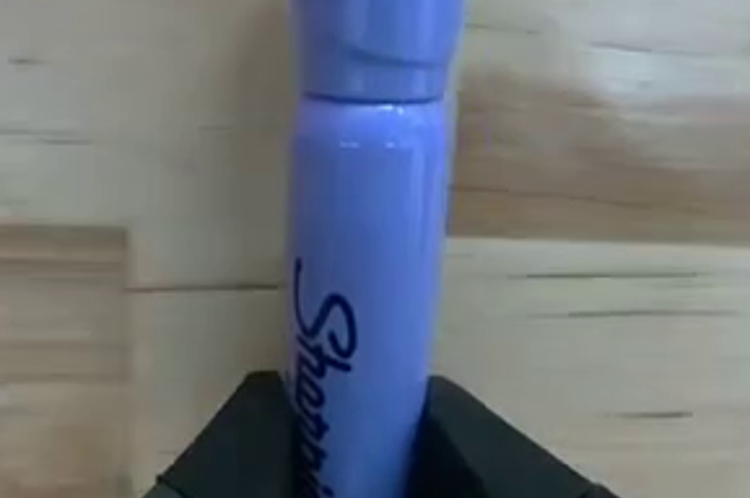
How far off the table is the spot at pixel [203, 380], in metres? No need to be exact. 0.00
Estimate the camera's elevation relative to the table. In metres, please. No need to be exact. 0.10
